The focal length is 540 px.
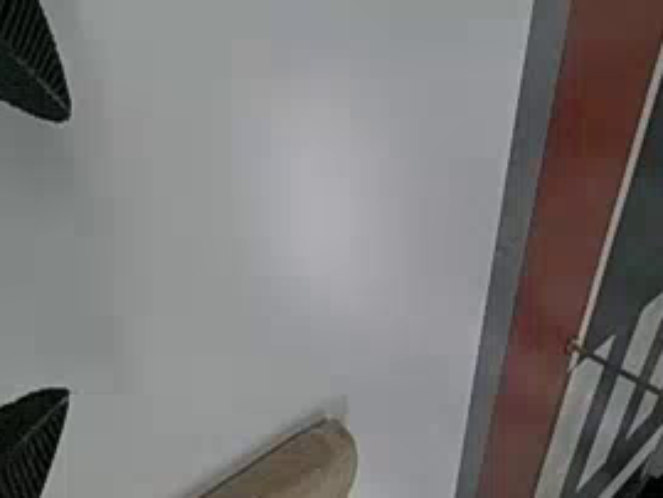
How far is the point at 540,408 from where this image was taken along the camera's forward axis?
3502mm

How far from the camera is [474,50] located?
357 mm

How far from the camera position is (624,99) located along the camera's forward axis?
8.190ft

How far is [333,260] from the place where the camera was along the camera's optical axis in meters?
0.348

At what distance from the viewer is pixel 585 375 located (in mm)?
3778

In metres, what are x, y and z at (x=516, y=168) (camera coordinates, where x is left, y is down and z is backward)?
(-0.691, -0.302, -2.092)

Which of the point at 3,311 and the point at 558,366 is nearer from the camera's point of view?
the point at 3,311

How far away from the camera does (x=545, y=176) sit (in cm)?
227.9

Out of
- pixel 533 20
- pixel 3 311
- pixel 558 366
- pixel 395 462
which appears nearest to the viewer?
pixel 3 311

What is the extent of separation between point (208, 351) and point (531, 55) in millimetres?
1854

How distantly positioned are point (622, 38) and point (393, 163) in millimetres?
2339

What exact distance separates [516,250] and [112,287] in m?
2.300

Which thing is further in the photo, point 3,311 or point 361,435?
point 361,435

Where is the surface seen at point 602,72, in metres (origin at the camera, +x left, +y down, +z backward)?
(-1.081, -0.708, -2.250)

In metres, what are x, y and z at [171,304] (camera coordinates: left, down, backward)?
(0.084, 0.029, -0.273)

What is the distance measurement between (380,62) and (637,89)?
2677 millimetres

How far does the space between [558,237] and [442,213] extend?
7.940ft

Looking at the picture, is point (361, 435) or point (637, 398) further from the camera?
point (637, 398)

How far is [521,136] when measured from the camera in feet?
6.643

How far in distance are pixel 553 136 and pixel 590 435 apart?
3.319m

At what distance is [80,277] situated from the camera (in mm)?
233

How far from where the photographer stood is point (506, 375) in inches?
114.12

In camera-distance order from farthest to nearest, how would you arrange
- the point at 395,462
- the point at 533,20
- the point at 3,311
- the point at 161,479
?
the point at 533,20
the point at 395,462
the point at 161,479
the point at 3,311
